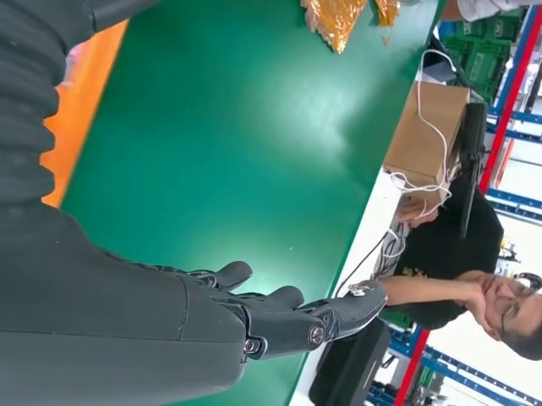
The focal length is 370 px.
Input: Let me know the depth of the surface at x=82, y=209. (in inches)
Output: 10.5 inches.
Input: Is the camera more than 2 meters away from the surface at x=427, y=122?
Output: No.
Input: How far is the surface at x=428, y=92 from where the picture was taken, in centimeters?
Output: 73.3 centimeters.
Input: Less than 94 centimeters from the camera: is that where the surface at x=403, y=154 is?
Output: Yes.
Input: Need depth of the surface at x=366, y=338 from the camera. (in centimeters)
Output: 82.6 centimeters.
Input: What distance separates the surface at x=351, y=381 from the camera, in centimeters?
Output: 80.5 centimeters.
